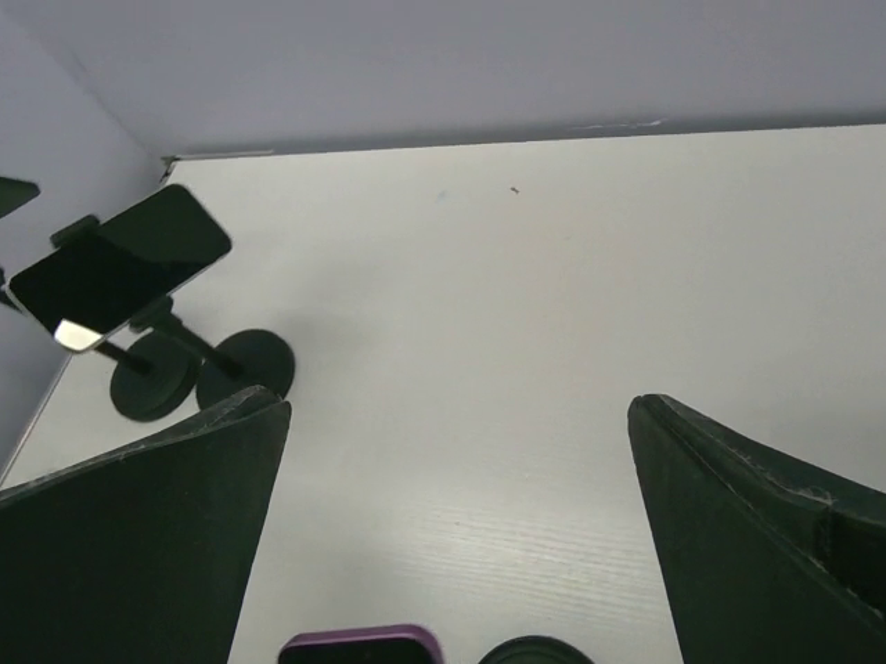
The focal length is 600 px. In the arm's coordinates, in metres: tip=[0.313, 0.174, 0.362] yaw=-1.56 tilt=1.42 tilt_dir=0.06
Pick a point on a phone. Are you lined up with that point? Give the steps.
Phone: pixel (130, 262)
Where the gripper would land, going straight down: (602, 588)
Gap right in the picture ≈ -0.306 m
Gap up in the picture ≈ 0.210 m
Picture right, in the arm's axes = (cos(yaw), sin(yaw)) = (cos(-1.56), sin(-1.56)) = (0.011, -1.000)
Picture up, in the arm's axes = (-sin(yaw), cos(yaw)) = (1.000, 0.011)
Move = gap right × picture right + gap up × picture up = -0.306 × (0.011, -1.000) + 0.210 × (1.000, 0.011) = (0.207, 0.308) m
Target = tip + move = (0.313, 0.174) + (0.207, 0.308) = (0.520, 0.482) m
Length of the move = √(0.207² + 0.308²) = 0.371 m
Lined up (within 0.02 m)? 0.371 ≥ 0.02, so no
